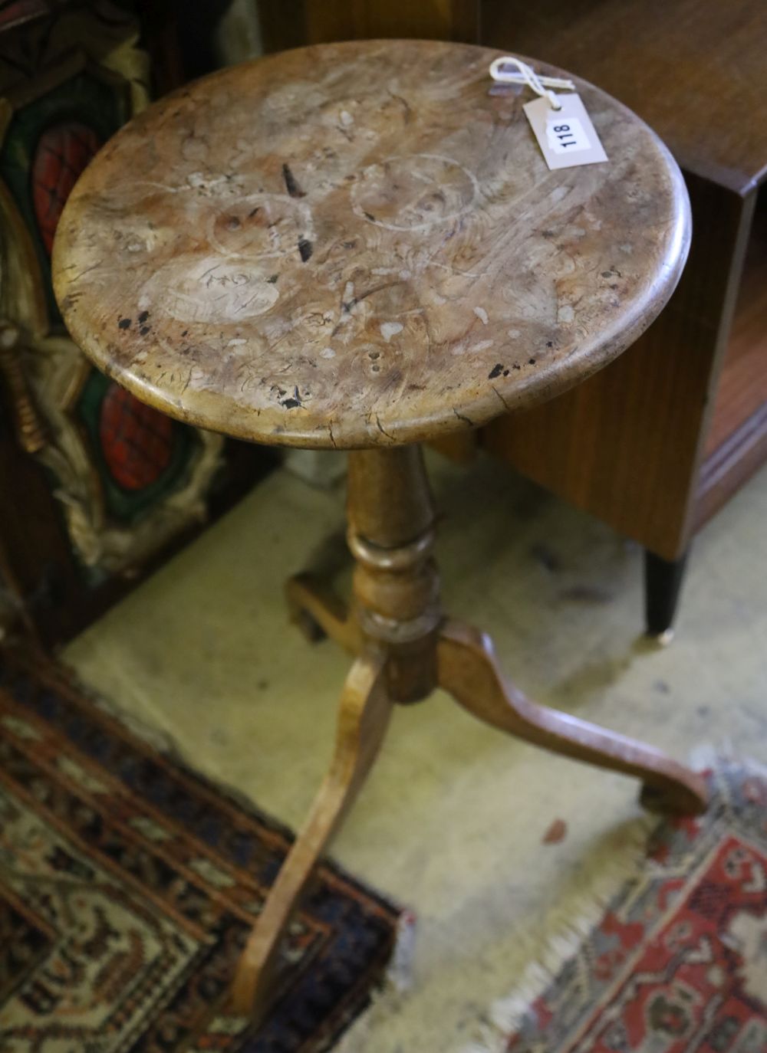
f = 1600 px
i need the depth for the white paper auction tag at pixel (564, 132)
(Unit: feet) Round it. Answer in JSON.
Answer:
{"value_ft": 3}
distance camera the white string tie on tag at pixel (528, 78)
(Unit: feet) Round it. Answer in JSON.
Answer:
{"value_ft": 4}
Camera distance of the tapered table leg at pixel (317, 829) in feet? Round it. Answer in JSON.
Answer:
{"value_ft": 4}
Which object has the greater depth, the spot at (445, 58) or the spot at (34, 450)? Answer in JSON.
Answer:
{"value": "spot at (34, 450)"}
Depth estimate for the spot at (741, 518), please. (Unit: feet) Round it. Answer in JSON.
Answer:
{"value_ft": 5}
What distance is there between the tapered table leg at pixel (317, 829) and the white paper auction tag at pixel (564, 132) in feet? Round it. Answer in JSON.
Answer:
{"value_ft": 2}
